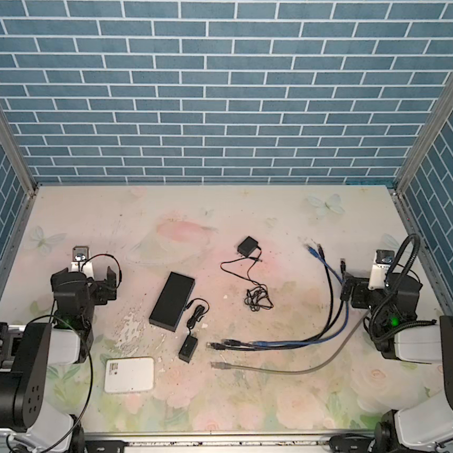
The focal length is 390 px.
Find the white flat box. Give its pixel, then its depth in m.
(121, 373), 0.844 m
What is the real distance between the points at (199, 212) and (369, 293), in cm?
52.4
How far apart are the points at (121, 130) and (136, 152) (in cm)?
9.2
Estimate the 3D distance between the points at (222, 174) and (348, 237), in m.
0.43
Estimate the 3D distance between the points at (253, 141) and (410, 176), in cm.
53.0
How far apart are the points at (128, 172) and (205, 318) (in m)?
0.56
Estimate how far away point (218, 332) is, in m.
0.93
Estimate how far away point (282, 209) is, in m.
1.18
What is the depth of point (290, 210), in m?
1.18
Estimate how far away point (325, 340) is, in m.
0.90
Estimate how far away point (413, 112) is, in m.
1.08
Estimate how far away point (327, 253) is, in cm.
108.1
